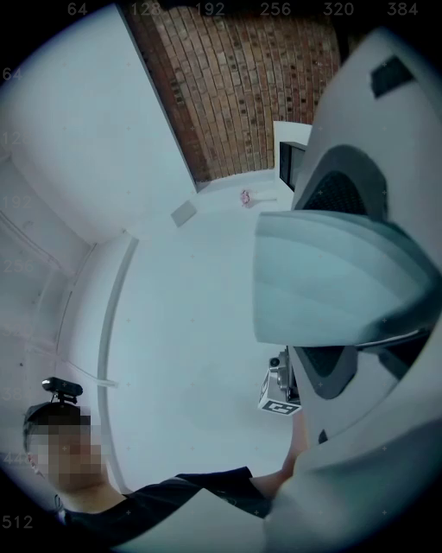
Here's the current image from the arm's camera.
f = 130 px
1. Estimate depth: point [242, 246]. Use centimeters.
The range from the camera to point [242, 246] is 78.0 centimetres.
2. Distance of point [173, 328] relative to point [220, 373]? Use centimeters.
Going straight from point [220, 373] to point [173, 328] covers 31.4 centimetres.
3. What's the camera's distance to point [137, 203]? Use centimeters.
The camera is separated from point [137, 203] by 94.2 centimetres.
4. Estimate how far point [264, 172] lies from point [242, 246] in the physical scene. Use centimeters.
A string stretched from point [242, 246] to point [264, 172] would measure 72.4 centimetres.
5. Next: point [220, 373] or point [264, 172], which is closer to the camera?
In this photo, of point [220, 373] and point [264, 172], the one closer to the camera is point [220, 373].
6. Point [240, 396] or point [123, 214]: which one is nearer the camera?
Of point [240, 396] and point [123, 214], the camera is closer to point [240, 396].
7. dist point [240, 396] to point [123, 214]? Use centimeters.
Point [240, 396] and point [123, 214] sit about 158.5 centimetres from each other.
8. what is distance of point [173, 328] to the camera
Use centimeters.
Seen from the camera, point [173, 328] lies at a depth of 62.0 centimetres.
